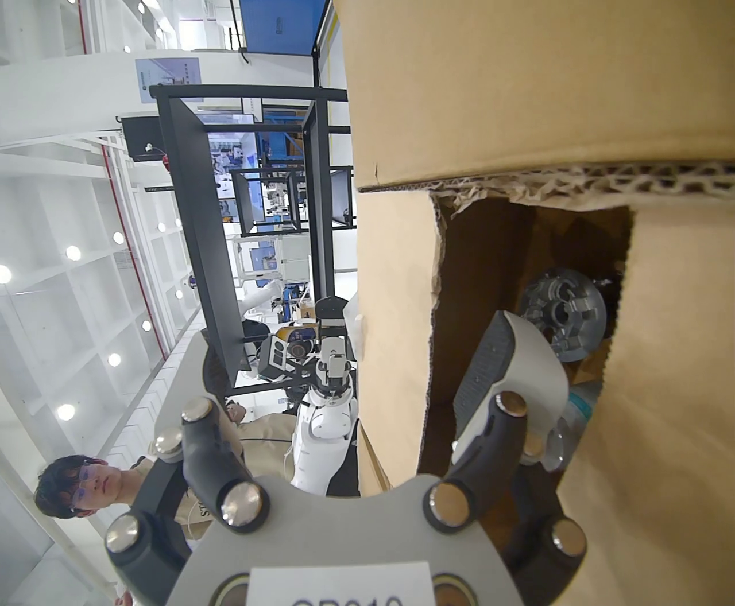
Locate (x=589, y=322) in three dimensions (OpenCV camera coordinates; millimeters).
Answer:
(133, 10, 154)

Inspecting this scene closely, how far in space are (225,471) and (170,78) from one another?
3926 millimetres

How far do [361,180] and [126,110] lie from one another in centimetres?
400.5

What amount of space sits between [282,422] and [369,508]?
947mm

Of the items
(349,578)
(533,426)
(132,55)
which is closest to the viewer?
(349,578)

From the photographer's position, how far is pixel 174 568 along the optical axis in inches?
2.42

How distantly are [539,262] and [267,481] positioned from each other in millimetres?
258

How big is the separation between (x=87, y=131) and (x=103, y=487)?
3.754 meters

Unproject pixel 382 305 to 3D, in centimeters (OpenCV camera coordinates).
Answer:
(1.7, 0.1, 20.9)

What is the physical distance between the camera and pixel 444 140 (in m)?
0.100

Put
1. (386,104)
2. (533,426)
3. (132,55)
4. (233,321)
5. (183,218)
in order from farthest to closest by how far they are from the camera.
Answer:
(132,55) → (233,321) → (183,218) → (386,104) → (533,426)

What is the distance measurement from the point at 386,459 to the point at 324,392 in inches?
9.63

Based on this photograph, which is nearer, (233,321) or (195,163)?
(195,163)

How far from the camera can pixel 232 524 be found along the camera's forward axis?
5.8 centimetres

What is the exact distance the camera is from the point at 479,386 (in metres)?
0.090

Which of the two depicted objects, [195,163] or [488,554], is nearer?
[488,554]

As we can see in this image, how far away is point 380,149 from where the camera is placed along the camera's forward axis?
0.152 metres

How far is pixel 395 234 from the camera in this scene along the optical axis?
0.173 metres

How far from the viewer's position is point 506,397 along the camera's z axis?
75 millimetres

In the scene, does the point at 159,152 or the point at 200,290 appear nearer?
the point at 200,290

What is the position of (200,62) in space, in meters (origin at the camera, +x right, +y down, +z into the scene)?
(-1.575, -2.449, 2.592)

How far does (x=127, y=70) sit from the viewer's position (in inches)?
98.80

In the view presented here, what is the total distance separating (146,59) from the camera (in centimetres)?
248.6
